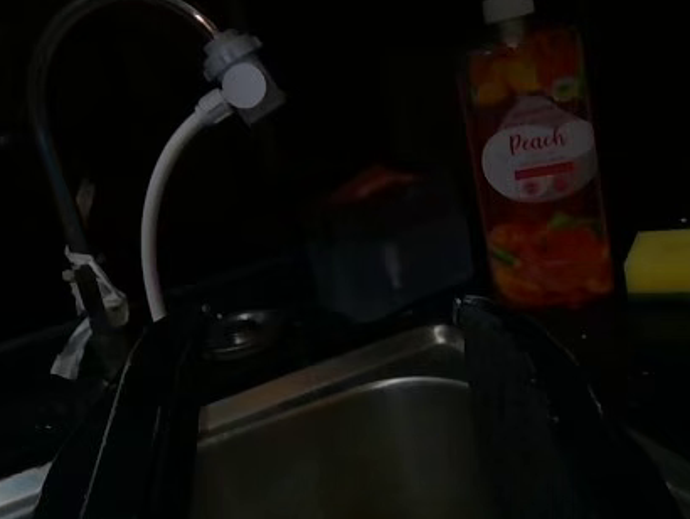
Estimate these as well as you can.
Looking through the camera, pixel x=59, y=336 is about 552 millimetres away.
Measured in 3D, the distance from pixel x=408, y=251 to pixel x=525, y=21 is 197 millimetres.
From the viewpoint of this photo, pixel x=396, y=450 is 533 millimetres away.
